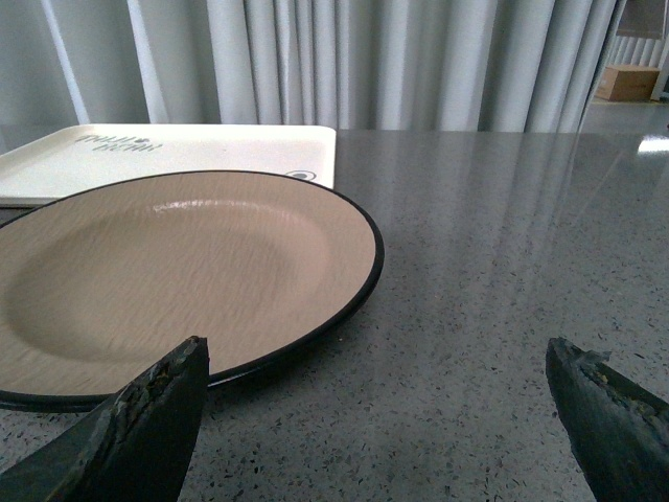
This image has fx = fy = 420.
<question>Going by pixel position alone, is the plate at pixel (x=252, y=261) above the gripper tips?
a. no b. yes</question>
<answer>b. yes</answer>
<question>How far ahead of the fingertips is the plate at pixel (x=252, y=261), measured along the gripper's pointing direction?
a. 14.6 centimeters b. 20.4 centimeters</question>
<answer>a. 14.6 centimeters</answer>
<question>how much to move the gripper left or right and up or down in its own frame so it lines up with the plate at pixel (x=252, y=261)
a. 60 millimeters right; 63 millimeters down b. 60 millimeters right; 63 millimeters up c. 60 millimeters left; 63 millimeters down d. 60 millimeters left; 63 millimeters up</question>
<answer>c. 60 millimeters left; 63 millimeters down</answer>
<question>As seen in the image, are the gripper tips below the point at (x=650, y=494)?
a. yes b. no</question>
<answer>b. no</answer>
